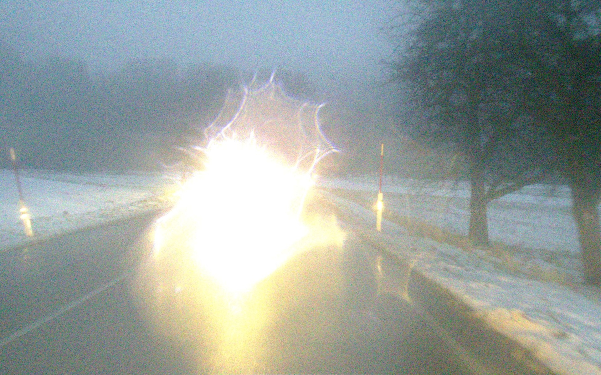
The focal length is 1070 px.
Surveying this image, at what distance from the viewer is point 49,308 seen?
1214 cm

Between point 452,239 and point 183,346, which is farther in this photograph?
point 452,239

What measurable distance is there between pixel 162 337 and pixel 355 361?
2264 mm

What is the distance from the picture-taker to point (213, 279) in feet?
49.0

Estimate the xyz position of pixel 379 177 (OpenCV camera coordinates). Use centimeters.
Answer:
(209, -14, 2749)

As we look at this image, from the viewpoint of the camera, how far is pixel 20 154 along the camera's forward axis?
2693cm

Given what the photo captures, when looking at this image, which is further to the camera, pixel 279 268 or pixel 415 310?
pixel 279 268

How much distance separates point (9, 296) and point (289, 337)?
16.8ft

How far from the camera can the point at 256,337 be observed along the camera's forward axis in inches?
387

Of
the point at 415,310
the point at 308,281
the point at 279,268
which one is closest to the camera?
the point at 415,310

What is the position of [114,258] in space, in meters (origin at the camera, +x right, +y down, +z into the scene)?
(-3.24, 1.31, 18.93)

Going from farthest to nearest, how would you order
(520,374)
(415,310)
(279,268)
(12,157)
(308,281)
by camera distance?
1. (12,157)
2. (279,268)
3. (308,281)
4. (415,310)
5. (520,374)

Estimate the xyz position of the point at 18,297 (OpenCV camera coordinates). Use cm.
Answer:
(-355, 144, 1363)

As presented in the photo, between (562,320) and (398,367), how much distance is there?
3207 mm

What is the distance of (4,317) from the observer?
11.7 m

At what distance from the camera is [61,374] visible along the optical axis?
325 inches

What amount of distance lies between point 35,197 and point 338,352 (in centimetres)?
1946

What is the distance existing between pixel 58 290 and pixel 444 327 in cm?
580

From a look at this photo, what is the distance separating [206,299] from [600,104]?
8.28 m

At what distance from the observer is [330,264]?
1783 centimetres

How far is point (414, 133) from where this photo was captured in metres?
33.3

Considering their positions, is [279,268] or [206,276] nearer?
[206,276]

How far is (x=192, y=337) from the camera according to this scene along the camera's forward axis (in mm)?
10016
